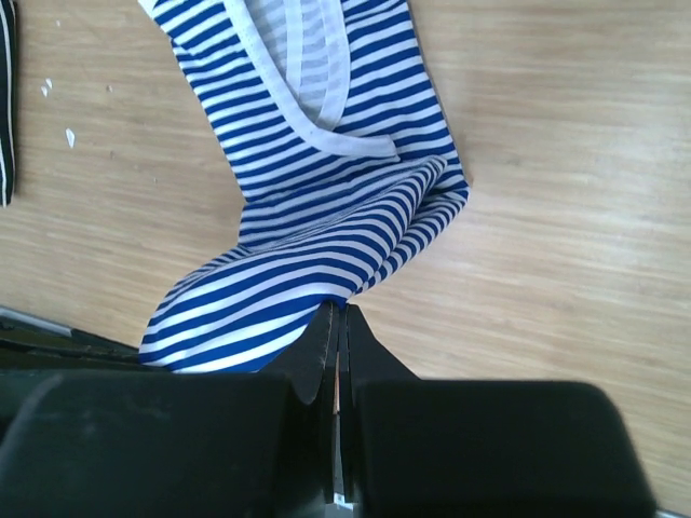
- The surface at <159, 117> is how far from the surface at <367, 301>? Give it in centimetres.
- 21.9 centimetres.
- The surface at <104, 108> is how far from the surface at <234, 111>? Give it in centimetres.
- 13.4 centimetres.
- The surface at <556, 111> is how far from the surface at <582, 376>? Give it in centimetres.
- 18.3 centimetres.
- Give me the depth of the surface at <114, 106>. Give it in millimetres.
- 340 millimetres.
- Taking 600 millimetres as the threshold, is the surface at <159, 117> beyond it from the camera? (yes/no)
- No.
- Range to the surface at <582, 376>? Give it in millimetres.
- 297 millimetres.
